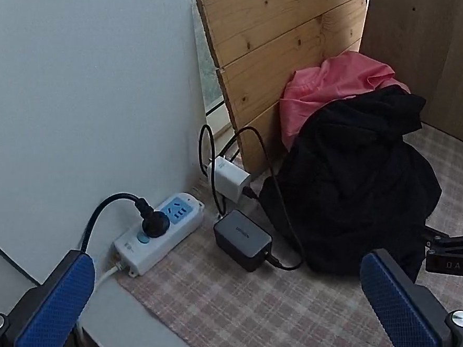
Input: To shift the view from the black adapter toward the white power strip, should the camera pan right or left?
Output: Left
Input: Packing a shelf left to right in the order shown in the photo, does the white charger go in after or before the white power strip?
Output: After
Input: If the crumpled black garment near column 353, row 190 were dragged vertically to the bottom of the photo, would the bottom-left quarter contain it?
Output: No
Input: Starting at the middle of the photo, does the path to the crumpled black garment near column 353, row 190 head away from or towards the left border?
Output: Away from
